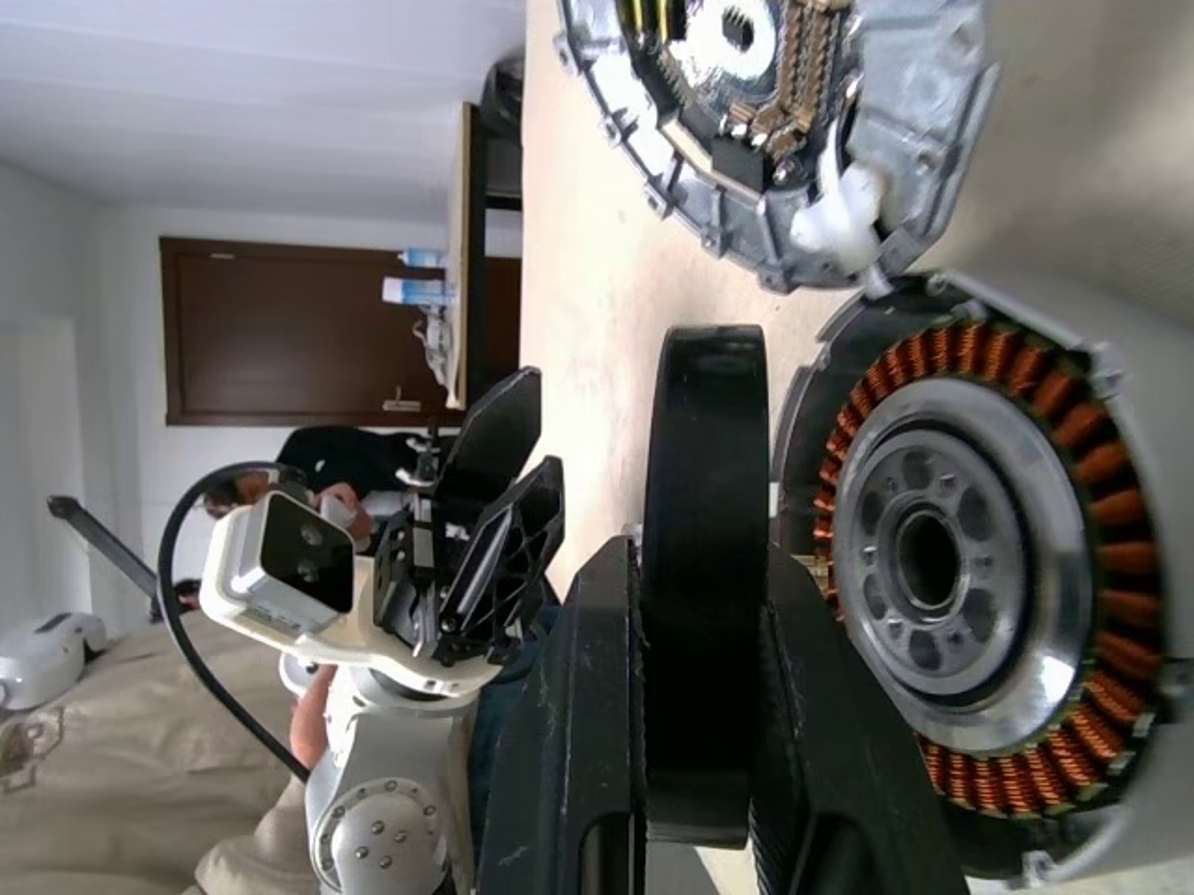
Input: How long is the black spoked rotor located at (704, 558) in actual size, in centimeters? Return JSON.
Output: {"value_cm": 5.9}
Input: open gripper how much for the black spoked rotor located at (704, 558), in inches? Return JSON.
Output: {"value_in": 0.5}
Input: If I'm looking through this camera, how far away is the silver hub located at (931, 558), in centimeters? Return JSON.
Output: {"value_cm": 12.1}
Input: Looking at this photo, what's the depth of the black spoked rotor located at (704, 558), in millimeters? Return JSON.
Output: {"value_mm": 76}
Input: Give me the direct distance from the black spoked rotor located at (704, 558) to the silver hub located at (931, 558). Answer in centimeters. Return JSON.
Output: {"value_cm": 6.3}
